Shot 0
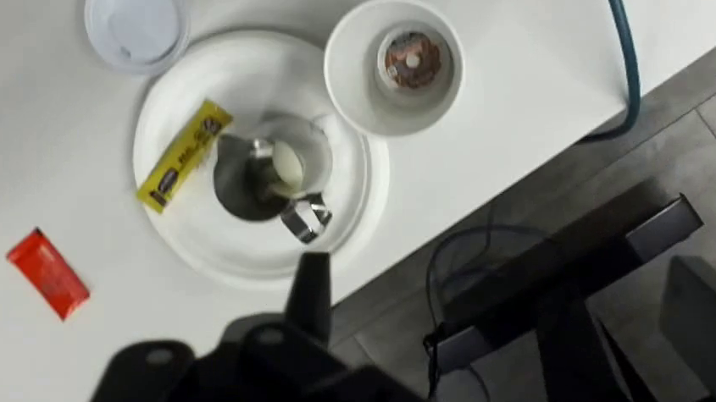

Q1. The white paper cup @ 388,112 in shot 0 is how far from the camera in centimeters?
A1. Looking through the camera, the white paper cup @ 388,112 in shot 0 is about 43.0 cm away.

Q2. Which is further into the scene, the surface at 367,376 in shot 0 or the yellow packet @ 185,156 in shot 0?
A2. When the surface at 367,376 in shot 0 and the yellow packet @ 185,156 in shot 0 are compared by camera distance, the farther is the yellow packet @ 185,156 in shot 0.

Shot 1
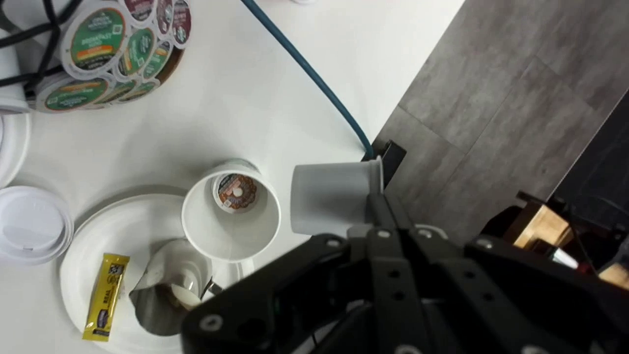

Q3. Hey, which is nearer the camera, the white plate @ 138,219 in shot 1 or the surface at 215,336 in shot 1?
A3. Between the white plate @ 138,219 in shot 1 and the surface at 215,336 in shot 1, the lens is nearest to the surface at 215,336 in shot 1.

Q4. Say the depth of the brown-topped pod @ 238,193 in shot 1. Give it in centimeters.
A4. The z-distance from the camera to the brown-topped pod @ 238,193 in shot 1 is 38.2 cm.

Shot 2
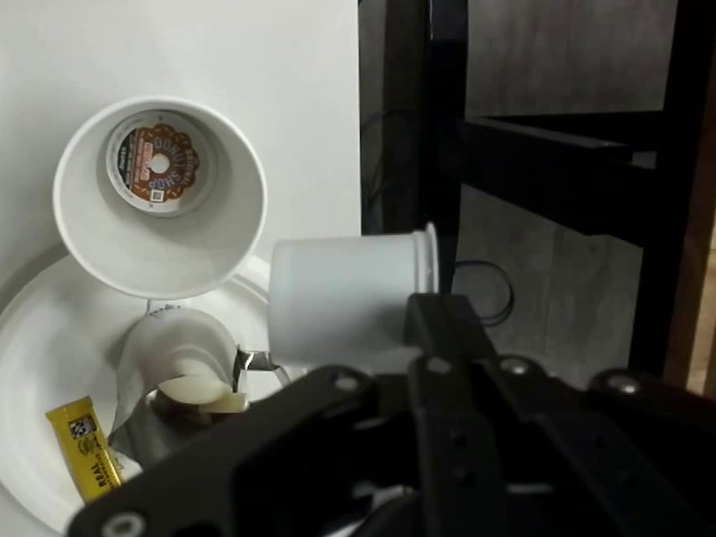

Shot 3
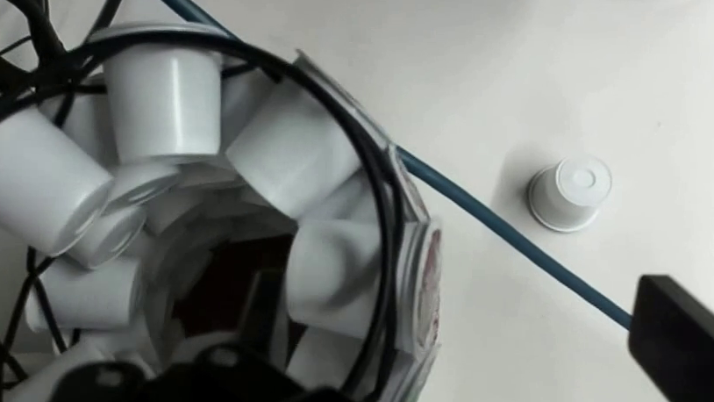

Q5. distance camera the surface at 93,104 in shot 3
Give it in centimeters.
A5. The surface at 93,104 in shot 3 lies at roughly 22.3 cm from the camera.

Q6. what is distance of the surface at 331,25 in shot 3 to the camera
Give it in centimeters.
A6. In camera coordinates, the surface at 331,25 in shot 3 has a depth of 51.7 cm.

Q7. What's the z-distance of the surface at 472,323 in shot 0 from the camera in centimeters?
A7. In camera coordinates, the surface at 472,323 in shot 0 has a depth of 122.2 cm.

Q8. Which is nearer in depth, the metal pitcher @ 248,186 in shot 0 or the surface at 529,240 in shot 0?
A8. Of the metal pitcher @ 248,186 in shot 0 and the surface at 529,240 in shot 0, the camera is closer to the metal pitcher @ 248,186 in shot 0.

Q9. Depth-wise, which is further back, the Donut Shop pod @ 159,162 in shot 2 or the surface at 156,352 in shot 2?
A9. Of the two, the Donut Shop pod @ 159,162 in shot 2 and the surface at 156,352 in shot 2, the farther is the surface at 156,352 in shot 2.

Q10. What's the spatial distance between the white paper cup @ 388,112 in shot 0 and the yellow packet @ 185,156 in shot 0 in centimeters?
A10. Between the white paper cup @ 388,112 in shot 0 and the yellow packet @ 185,156 in shot 0, the distance is 21.0 cm.

